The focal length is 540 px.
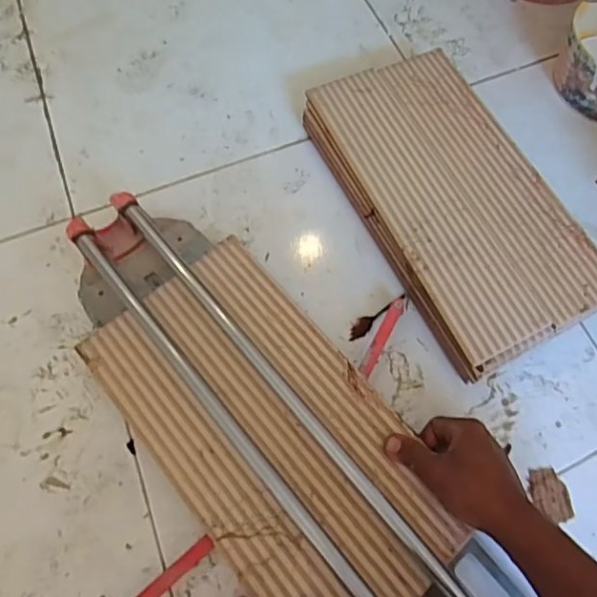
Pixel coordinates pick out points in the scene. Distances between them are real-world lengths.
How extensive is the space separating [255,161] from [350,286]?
22.0 cm

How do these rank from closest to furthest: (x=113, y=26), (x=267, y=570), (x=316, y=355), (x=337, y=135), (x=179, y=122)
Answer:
(x=267, y=570), (x=316, y=355), (x=337, y=135), (x=179, y=122), (x=113, y=26)

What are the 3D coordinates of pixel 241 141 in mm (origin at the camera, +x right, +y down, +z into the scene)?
(-74, -215, 731)

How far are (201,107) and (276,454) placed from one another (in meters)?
0.479

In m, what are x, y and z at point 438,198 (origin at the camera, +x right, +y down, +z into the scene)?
(0.164, -0.117, 0.604)

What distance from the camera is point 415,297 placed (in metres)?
0.605

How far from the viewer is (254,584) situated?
0.516 meters

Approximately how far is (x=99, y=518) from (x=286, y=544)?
0.186 metres

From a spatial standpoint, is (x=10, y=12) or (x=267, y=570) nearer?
(x=267, y=570)

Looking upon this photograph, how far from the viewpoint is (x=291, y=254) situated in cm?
66.2

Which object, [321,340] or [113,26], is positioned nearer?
[321,340]

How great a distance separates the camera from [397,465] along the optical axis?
0.534m

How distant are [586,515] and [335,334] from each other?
0.316 meters

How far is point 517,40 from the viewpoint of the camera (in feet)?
2.541

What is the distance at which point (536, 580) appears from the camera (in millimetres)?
425

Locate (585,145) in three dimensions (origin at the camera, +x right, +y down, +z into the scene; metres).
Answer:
(0.397, -0.212, 0.682)

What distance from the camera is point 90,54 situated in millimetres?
810

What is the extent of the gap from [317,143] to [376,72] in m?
0.124

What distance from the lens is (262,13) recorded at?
0.816m

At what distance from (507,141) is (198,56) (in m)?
0.468

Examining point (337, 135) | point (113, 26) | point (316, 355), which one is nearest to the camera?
point (316, 355)

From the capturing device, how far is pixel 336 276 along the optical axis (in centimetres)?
64.9

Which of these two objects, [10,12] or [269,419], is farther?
[10,12]
